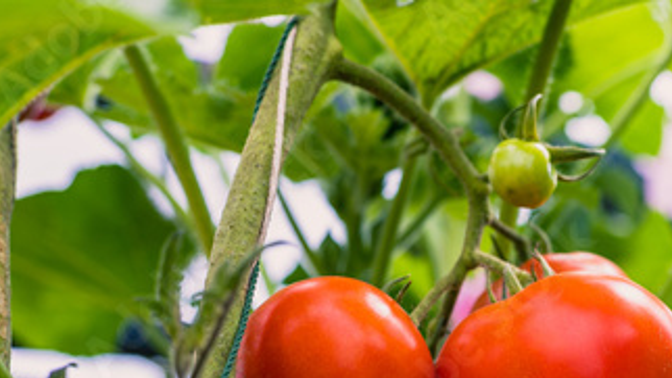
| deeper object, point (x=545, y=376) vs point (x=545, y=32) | point (x=545, y=32) |
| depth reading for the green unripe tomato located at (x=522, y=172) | 43 centimeters |
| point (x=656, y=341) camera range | 42 centimeters |
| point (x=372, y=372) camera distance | 42 centimeters |
